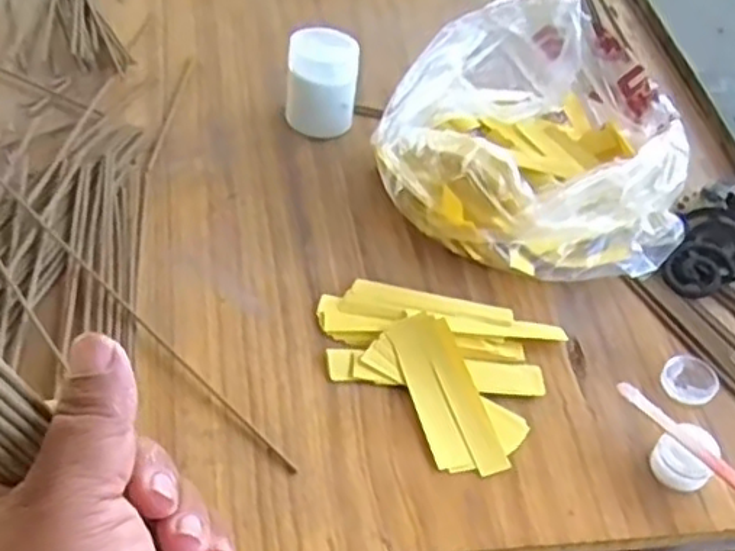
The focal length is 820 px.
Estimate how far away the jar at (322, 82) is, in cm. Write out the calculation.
Opposite edges: (325, 27), (320, 139)
Real span ≈ 9.1 cm
Span in pixels = √((325 − 320)² + (139 − 27)²) = 112 px
Depth = focal length × real span ÷ span in pixels = 820 × 9.1 ÷ 112 = 66.6 cm
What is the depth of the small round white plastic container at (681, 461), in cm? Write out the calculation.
Opposite edges: (704, 429), (665, 487)
Real span ≈ 4.3 cm
Span in pixels = √((704 − 665)² + (487 − 429)²) = 70 px
Depth = focal length × real span ÷ span in pixels = 820 × 4.3 ÷ 70 = 50.4 cm
